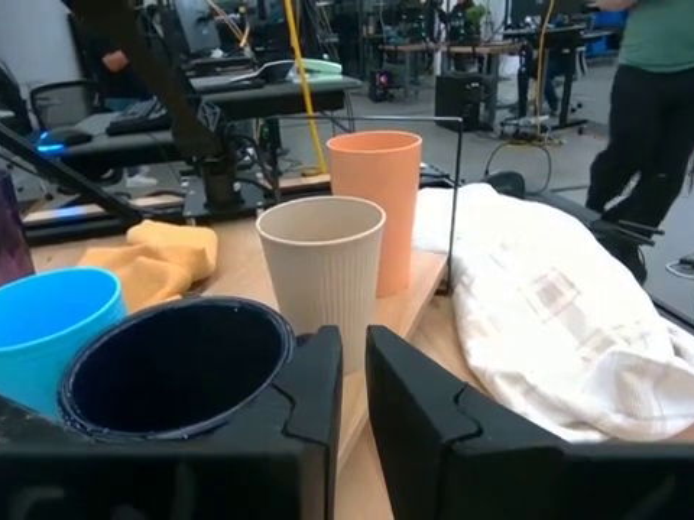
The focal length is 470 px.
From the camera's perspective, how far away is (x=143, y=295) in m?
0.428

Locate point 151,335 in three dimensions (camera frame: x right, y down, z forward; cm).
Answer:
(-10.5, 4.1, 24.2)

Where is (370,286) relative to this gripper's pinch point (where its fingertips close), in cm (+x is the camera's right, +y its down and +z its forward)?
(1.2, -0.2, 19.4)

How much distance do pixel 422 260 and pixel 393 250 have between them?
0.313 ft

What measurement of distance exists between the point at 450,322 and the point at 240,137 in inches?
18.20

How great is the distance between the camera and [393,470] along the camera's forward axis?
91mm

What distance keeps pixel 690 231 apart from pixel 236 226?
112.67 inches

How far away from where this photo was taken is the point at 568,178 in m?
3.286

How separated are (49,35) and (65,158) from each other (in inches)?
151.89

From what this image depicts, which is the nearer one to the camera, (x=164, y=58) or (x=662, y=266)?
(x=164, y=58)

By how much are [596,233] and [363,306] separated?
2.745ft

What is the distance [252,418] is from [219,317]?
189 millimetres

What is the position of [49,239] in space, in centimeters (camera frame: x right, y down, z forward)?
(-46.5, -3.3, 69.5)

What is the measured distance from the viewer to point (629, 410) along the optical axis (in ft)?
1.016

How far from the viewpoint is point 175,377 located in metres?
0.256

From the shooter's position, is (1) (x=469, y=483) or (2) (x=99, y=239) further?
(2) (x=99, y=239)

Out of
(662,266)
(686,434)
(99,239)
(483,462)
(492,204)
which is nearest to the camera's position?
(483,462)

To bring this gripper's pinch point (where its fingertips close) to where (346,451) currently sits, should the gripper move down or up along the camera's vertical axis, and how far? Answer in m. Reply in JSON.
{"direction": "down", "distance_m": 0.101}

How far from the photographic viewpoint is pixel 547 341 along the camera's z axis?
0.382 meters

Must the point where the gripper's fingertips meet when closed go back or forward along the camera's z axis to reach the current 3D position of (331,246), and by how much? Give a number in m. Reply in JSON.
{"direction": "forward", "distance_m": 0.157}

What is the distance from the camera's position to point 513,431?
0.062 m

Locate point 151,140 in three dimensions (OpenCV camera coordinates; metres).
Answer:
(-0.456, -0.277, 1.052)

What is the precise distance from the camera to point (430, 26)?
4891mm

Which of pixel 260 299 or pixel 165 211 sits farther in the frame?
pixel 165 211

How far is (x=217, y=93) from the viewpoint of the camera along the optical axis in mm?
1086

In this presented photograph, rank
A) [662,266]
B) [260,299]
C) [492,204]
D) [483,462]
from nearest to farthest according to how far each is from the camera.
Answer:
[483,462] < [260,299] < [492,204] < [662,266]

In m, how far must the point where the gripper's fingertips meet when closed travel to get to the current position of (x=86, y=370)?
0.159
